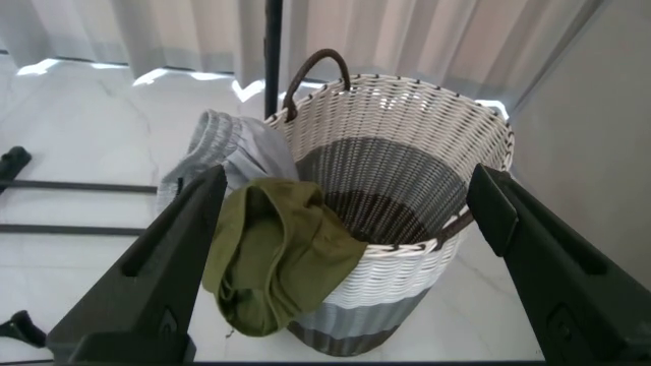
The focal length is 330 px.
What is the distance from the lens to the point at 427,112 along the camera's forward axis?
2.117ft

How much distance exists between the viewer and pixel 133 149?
1.014m

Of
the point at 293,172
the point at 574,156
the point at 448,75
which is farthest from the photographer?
the point at 448,75

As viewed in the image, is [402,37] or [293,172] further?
[402,37]

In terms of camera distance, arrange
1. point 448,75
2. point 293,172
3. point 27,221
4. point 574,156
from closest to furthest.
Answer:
point 293,172 → point 27,221 → point 574,156 → point 448,75

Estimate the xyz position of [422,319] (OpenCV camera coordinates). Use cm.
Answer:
(23.6, 32.3, 77.2)

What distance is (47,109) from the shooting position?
3.568 feet

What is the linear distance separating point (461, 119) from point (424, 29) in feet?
2.533

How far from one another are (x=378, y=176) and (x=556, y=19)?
107.1 cm

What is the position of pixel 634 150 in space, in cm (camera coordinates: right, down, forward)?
(80.8, -8.3, 83.7)

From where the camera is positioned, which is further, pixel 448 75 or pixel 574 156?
pixel 448 75

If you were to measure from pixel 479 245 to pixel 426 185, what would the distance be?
13.72 inches

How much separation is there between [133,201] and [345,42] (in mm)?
928

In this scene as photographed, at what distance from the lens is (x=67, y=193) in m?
0.867

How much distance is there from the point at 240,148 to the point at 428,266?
0.866 ft

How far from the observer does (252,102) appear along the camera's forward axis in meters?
1.275

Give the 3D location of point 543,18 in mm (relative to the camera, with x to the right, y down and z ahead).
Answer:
(840, -625, 1229)

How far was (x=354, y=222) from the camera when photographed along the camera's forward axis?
83.3 cm

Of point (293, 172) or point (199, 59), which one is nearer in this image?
point (293, 172)

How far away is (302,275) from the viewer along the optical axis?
32.8cm

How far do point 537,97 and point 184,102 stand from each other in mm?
1273

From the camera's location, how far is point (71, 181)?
2.954 feet

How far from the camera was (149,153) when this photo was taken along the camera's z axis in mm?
1013
